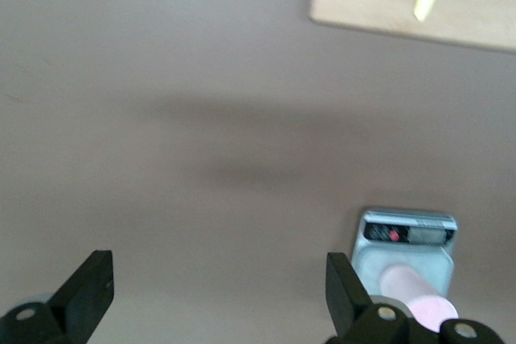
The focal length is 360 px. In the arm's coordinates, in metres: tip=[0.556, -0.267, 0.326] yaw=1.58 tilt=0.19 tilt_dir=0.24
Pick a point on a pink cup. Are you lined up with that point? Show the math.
Pink cup: pixel (402, 283)
Spot straight below the gripper: (224, 102)
Offset right in the image ≈ 0.231 m
Offset up in the image ≈ -0.235 m
Image right, in the arm's axes = (cos(yaw), sin(yaw)) = (cos(1.58), sin(1.58)) = (-0.009, 1.000)
Image up, in the arm's axes = (-sin(yaw), cos(yaw)) = (-1.000, -0.009)
Move = offset right · image right + offset up · image up = 0.231 · (-0.009, 1.000) + (-0.235) · (-1.000, -0.009) = (0.233, 0.233) m
Target = tip + move = (0.556, -0.267) + (0.233, 0.233) = (0.789, -0.034) m
Distance to move = √(0.233² + 0.233²) = 0.330 m
Lined up (within 0.02 m)? 0.330 ≥ 0.02, so no
